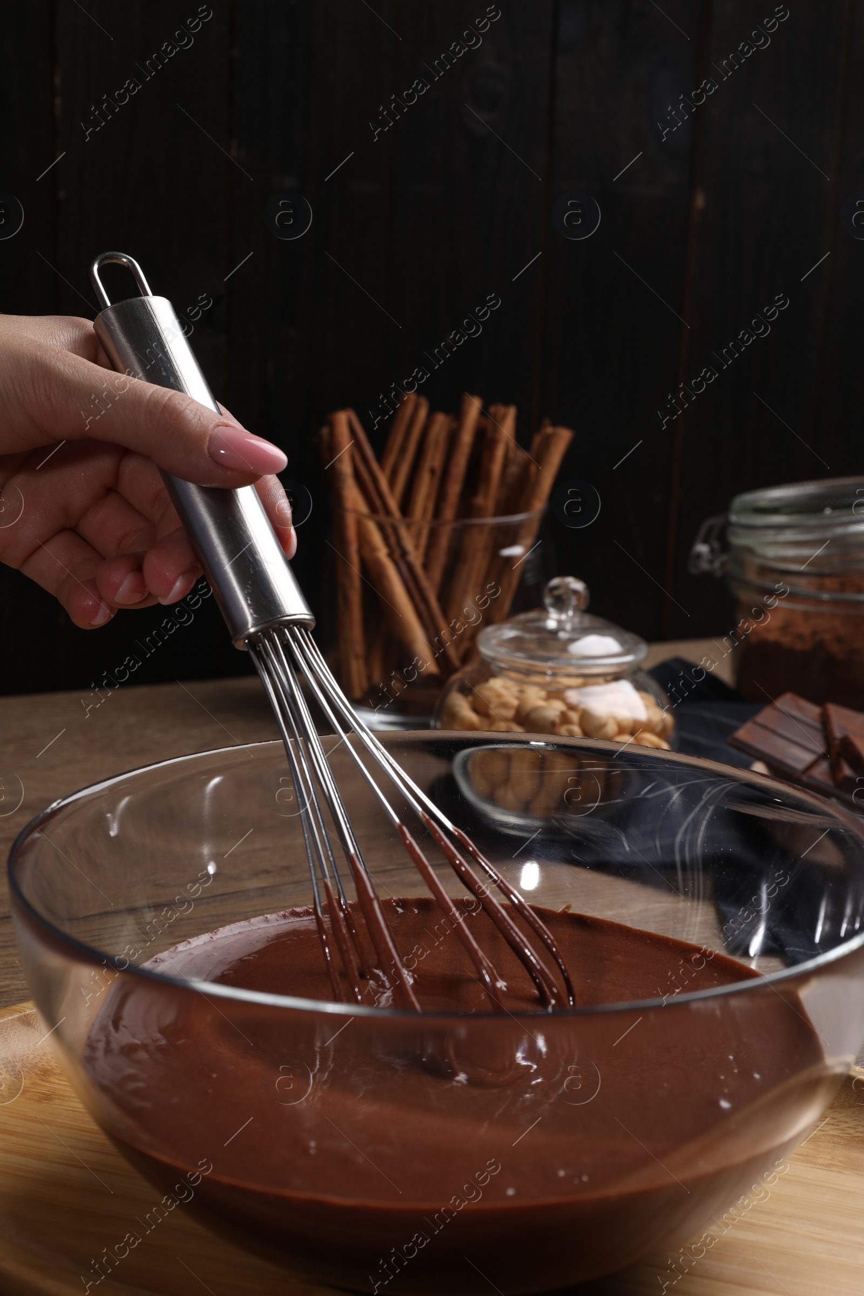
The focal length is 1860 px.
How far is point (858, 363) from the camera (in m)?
1.103
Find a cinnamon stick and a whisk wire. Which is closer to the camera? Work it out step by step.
Cinnamon stick: at (348, 561), depth ≈ 81.7 cm
Whisk wire: at (447, 827), depth ≈ 52.1 cm
Compare the depths: 52.1 < 81.7
Closer: whisk wire
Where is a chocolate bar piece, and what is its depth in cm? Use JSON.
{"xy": [784, 736], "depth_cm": 72.8}
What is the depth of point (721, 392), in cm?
105.6
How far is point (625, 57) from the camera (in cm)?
97.3
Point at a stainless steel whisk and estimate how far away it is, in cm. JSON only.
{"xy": [283, 677], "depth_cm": 51.2}
